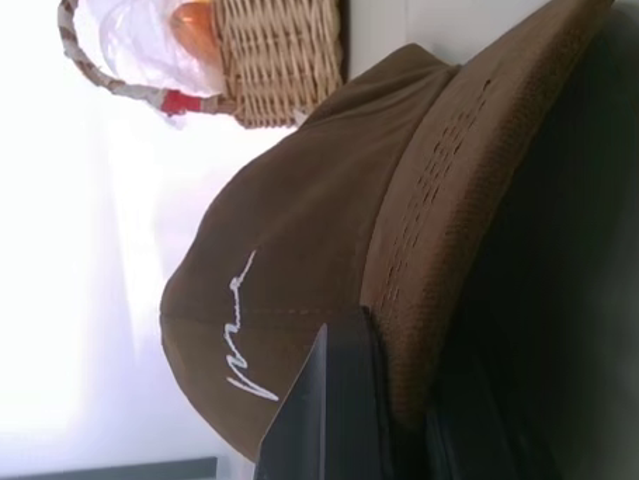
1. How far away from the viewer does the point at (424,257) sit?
approx. 2.8 in
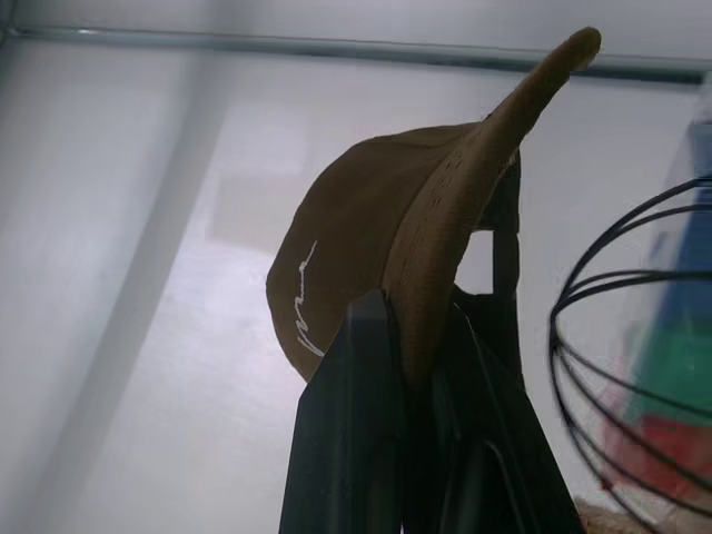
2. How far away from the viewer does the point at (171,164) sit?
approx. 34.7 in
